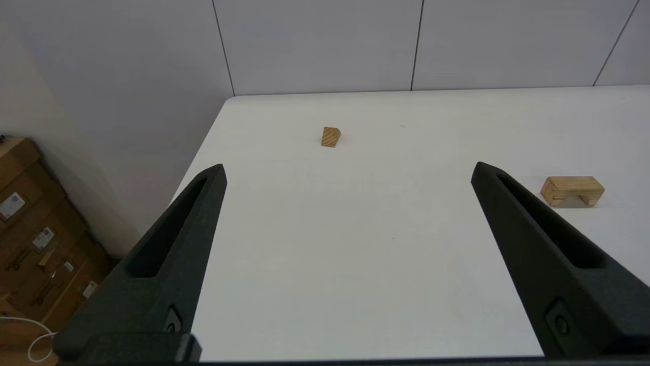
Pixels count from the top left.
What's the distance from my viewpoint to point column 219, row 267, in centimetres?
38.6
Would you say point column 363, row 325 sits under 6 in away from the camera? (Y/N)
N
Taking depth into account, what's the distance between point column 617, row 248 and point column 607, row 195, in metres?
0.103
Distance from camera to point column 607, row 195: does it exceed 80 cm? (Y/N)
N
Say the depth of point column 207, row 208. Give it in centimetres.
9.8
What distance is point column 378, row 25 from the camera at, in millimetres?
645
